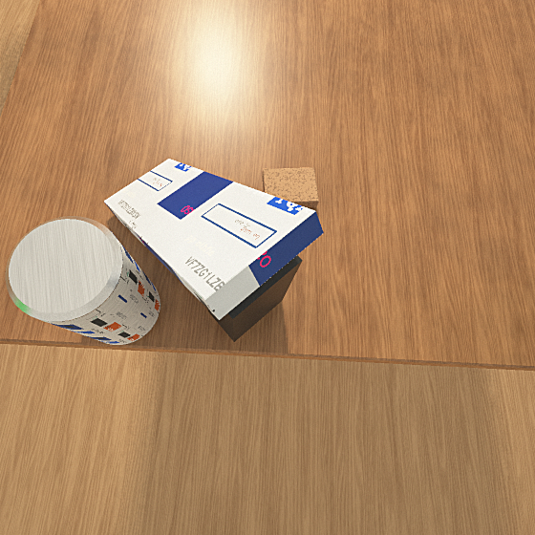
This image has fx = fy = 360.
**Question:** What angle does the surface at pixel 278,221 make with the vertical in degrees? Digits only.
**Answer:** 50

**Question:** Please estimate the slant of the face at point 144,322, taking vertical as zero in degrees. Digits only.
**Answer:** 0

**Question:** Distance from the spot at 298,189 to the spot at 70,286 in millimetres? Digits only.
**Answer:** 229

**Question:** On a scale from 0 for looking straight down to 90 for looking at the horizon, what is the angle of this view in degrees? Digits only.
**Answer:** 19

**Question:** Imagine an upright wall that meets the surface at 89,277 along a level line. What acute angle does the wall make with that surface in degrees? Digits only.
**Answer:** 90

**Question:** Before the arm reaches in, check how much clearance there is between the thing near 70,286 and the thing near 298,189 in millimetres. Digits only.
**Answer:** 131

